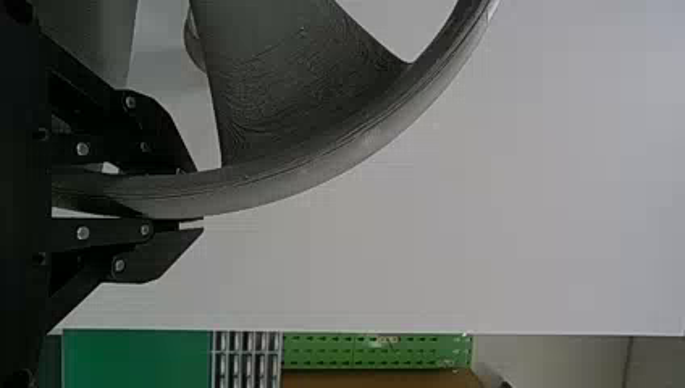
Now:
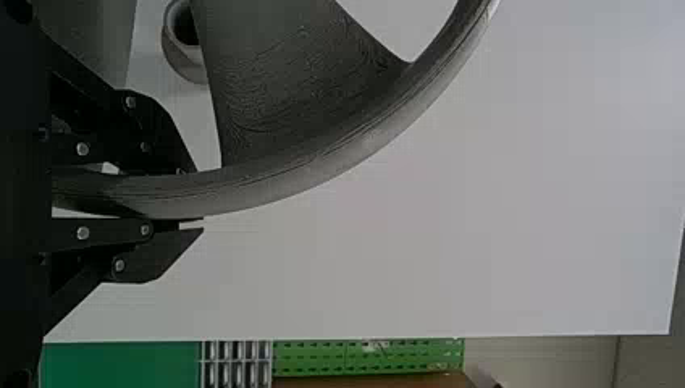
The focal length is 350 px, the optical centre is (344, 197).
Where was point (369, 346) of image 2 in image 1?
[377, 341]
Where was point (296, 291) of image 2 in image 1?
[310, 284]
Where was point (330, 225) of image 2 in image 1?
[344, 220]
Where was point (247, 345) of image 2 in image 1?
[258, 336]
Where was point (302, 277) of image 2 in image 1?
[316, 270]
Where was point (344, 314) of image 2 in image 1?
[357, 308]
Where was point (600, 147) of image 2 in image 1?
[617, 146]
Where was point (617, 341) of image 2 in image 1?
[630, 341]
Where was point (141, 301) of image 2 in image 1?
[159, 290]
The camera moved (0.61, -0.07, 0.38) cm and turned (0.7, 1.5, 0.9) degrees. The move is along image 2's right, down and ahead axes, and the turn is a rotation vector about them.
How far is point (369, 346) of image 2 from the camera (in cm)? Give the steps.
Same point in image 1: (377, 341)
Lens distortion: small
With the camera's turn undone = (377, 341) rotated by (-0.7, -1.5, -0.9) degrees = (370, 345)
Disparity in x = 370 - 369 = 1 px, too small to triangulate
Depth: about 132.3 cm
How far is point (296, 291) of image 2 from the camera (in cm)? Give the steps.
Same point in image 1: (310, 284)
Lens distortion: small
With the camera's turn undone = (310, 284) rotated by (-0.7, -1.5, -0.9) degrees = (302, 289)
Disparity in x = 302 - 296 = 6 px, too small to triangulate
Depth: about 38.4 cm
